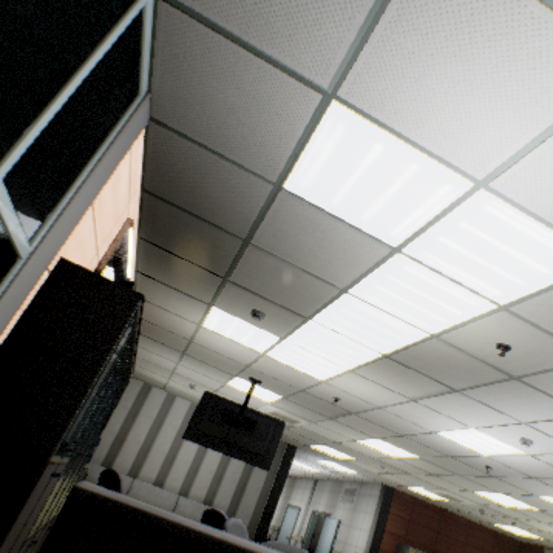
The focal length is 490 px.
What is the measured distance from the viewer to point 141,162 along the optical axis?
13.1ft

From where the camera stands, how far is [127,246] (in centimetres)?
478

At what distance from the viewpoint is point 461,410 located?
620cm

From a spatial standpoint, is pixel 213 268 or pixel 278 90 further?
pixel 213 268

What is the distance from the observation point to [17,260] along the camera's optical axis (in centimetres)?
267

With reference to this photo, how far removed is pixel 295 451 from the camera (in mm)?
13811

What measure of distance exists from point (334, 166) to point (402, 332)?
2.33 m

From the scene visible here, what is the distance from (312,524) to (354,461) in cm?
716

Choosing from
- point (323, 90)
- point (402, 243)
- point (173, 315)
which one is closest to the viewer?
point (323, 90)

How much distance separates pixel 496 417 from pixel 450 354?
1.79m

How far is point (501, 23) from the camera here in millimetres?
1964

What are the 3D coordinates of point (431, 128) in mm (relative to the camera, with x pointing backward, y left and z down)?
(-2562, -832, -780)

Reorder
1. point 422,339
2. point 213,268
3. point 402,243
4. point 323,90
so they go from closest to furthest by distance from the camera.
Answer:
point 323,90, point 402,243, point 422,339, point 213,268

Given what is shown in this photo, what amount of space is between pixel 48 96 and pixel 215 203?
200 cm

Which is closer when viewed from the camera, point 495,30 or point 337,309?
point 495,30

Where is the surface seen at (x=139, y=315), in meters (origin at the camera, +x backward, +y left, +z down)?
(-3.58, 0.93, 0.28)

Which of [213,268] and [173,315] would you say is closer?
[213,268]

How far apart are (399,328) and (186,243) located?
226 centimetres

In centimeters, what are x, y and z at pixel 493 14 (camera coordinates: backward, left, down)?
(-195, -89, -106)

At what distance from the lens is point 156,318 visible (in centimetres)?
769

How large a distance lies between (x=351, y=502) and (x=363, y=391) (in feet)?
34.5

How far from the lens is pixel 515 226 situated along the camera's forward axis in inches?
115

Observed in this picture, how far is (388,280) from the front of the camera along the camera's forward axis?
4080mm
